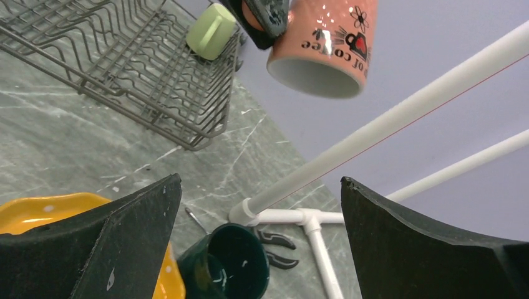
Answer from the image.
If the gripper traveled in a straight line from the camera to each object, which trip would be longer, the pink mug at 327,43 or the dark teal mug at 234,261?
Answer:
the dark teal mug
Suppose a coordinate system puts the dark teal mug at 234,261 at a lower x than the pink mug at 327,43. Toward which image side, left or right, does x increase?
Answer:
right
To get the dark teal mug at 234,261 sharp after focusing on the pink mug at 327,43, would the focus have to move closer in?
Answer:
no
A person stands opposite the camera, facing it. Is 'reach left from the dark teal mug at 234,261' the right advice for getting the pink mug at 327,43?
Answer:
yes
